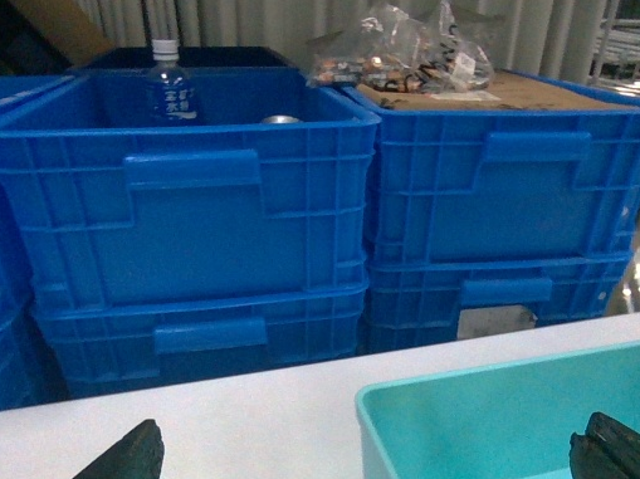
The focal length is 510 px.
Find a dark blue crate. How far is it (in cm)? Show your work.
Location: (115, 350)
Endpoints: (56, 354), (356, 329)
Span in the image = sqrt((356 - 56)^2 + (354 - 329)^2) = 301 px
Actual span ≈ 28.9 cm
Depth = focal length * actual span / span in the image = 510 * 28.9 / 301 = 49.0 cm
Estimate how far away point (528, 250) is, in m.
0.57
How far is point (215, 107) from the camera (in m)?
0.78
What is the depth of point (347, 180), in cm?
45.1
